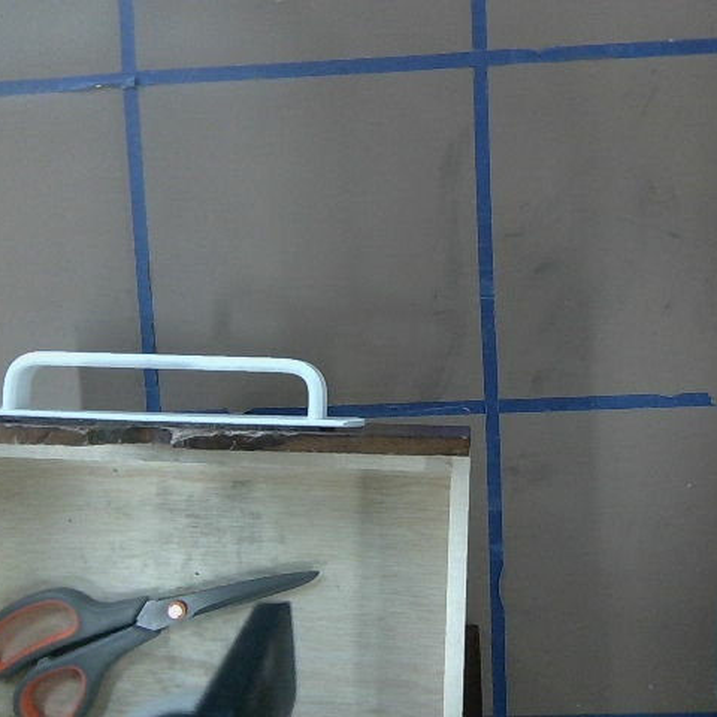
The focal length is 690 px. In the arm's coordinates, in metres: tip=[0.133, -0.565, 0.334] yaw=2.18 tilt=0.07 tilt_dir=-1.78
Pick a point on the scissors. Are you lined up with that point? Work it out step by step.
Scissors: pixel (59, 628)
Going straight down, the gripper lands at: (488, 419)
Gap right in the image ≈ -0.236 m
Gap up in the image ≈ -0.095 m
Image right, in the arm's axes = (cos(yaw), sin(yaw)) = (cos(2.18), sin(2.18)) = (-0.572, 0.820)
Image up, in the arm's axes = (-sin(yaw), cos(yaw)) = (-0.820, -0.572)
Move = gap right × image right + gap up × image up = -0.236 × (-0.572, 0.820) + (-0.095) × (-0.820, -0.572) = (0.213, -0.139) m
New position = tip + move = (0.133, -0.565) + (0.213, -0.139) = (0.346, -0.704) m
Distance to move = √(0.213² + (-0.139)²) = 0.254 m
Lined up (within 0.02 m)? 0.254 ≥ 0.02, so no
